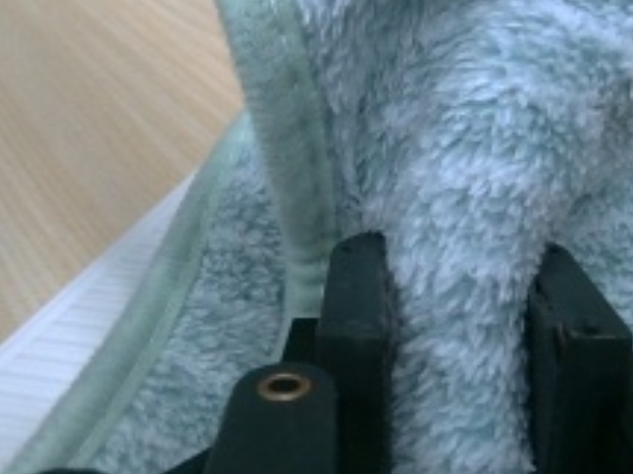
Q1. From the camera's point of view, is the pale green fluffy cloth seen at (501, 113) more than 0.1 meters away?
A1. no

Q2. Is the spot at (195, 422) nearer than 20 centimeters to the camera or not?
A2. yes

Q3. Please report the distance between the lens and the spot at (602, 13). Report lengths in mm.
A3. Depth: 87 millimeters.

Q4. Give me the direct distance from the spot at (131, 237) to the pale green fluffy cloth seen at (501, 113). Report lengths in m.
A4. The distance is about 0.111 meters.

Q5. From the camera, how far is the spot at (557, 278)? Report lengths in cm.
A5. About 8.1 centimeters.

